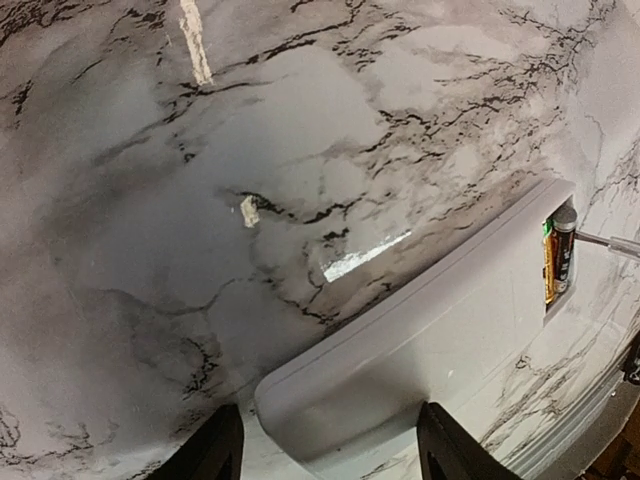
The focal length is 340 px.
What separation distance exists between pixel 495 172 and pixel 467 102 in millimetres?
26

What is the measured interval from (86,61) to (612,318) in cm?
32.3

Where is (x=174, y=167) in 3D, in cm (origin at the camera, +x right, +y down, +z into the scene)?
(-3.3, -1.7, 6.8)

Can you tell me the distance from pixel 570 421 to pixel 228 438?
0.33m

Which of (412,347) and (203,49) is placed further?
(412,347)

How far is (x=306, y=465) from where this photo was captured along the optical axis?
0.281 feet

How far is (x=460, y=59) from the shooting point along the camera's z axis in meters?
0.08

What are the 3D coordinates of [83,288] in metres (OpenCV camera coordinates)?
(-0.059, 0.010, 0.067)

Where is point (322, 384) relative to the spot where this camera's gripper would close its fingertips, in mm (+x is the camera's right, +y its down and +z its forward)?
(-2, -19, -14)

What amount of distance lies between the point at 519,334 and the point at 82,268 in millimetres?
135

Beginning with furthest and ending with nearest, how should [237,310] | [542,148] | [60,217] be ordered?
[542,148] → [237,310] → [60,217]

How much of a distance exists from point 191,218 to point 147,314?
0.090 ft

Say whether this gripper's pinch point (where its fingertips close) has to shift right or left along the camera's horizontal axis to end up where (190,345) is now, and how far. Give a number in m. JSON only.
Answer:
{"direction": "left", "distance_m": 0.037}

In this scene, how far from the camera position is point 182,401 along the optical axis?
8.7 cm

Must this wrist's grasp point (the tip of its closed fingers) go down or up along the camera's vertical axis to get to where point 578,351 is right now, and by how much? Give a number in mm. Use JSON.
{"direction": "down", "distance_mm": 19}

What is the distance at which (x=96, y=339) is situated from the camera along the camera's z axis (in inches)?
2.84

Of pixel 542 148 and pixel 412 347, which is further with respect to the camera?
pixel 542 148

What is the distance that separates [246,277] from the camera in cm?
8.2

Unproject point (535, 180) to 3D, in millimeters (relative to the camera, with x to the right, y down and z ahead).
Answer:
(78, -25, 109)

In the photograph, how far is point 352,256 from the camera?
9.1 centimetres

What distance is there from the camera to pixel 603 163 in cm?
12.6

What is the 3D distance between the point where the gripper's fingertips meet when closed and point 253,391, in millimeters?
25

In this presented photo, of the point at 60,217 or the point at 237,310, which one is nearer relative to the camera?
the point at 60,217

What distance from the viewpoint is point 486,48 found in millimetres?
84

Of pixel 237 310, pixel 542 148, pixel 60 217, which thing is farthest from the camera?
pixel 542 148

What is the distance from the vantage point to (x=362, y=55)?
7.4 cm

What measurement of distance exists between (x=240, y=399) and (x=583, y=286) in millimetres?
182
